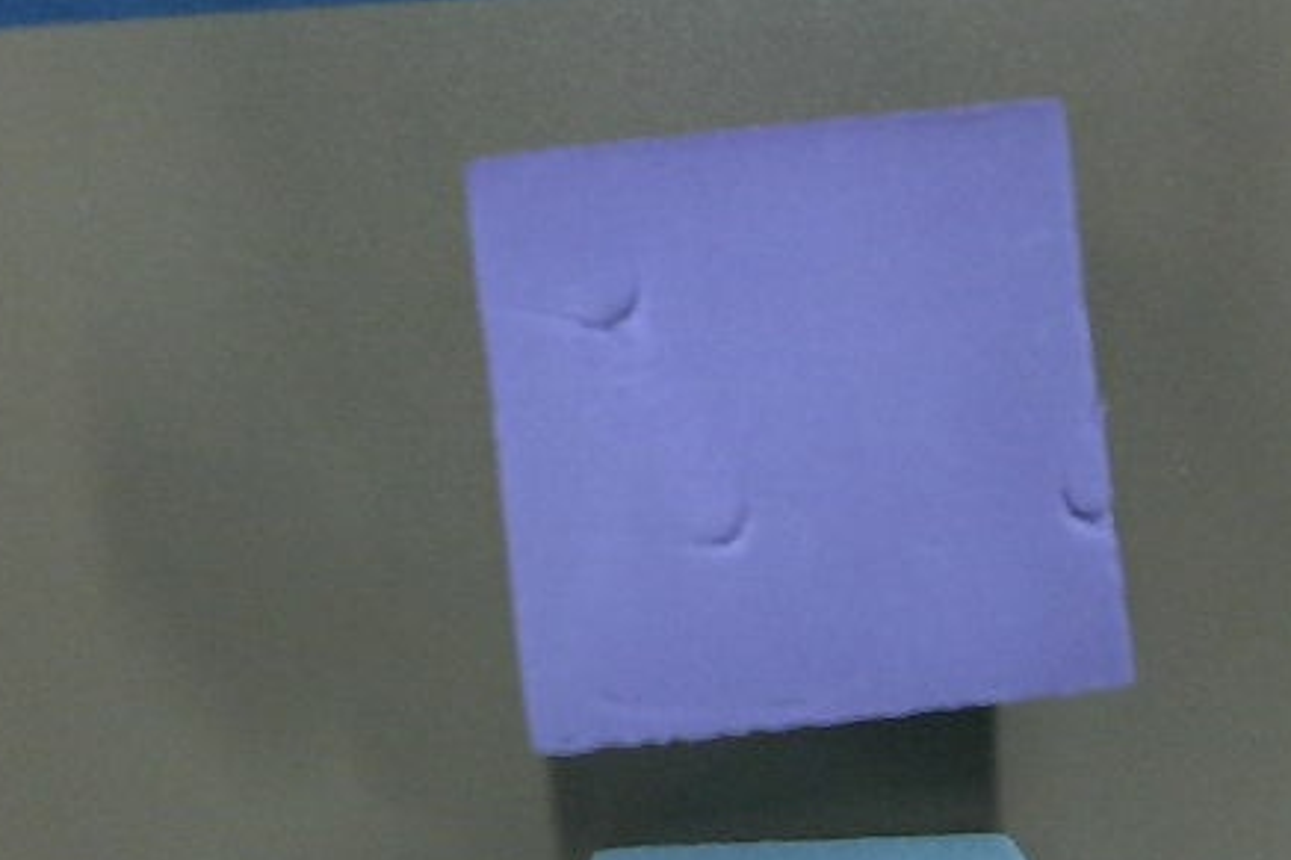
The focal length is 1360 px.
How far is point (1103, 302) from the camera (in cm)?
19.9
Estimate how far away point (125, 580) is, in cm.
19.6
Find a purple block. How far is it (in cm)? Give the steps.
Position in the image: (807, 492)
Edge pixels: (765, 129), (832, 722)
Apparent size = √((832 - 765)² + (722 - 129)²) = 597 px
True size ≈ 6.0 cm
Depth = focal length · true size / apparent size = 1360 · 6.0 / 597 = 13.7 cm
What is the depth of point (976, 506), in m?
0.137
